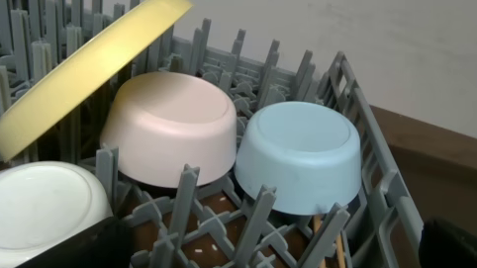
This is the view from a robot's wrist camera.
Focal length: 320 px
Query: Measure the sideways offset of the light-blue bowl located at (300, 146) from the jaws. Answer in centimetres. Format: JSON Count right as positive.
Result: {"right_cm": 2.4}
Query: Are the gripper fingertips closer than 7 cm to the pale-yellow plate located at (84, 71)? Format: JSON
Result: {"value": false}
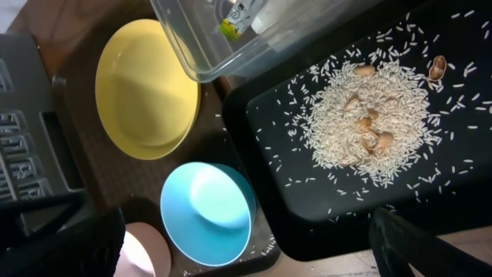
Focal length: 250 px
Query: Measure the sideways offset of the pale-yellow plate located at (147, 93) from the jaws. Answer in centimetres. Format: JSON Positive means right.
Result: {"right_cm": -13.6}
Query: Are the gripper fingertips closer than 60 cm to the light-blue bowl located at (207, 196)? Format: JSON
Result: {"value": true}
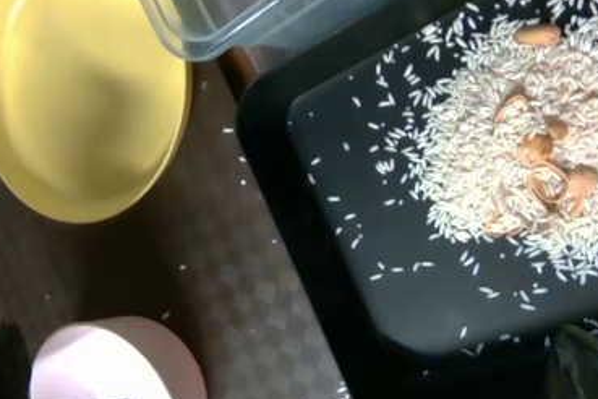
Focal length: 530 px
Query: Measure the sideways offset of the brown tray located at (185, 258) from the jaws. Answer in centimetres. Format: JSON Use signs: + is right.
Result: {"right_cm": -6.1}
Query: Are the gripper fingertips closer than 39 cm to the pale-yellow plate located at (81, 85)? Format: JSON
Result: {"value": true}
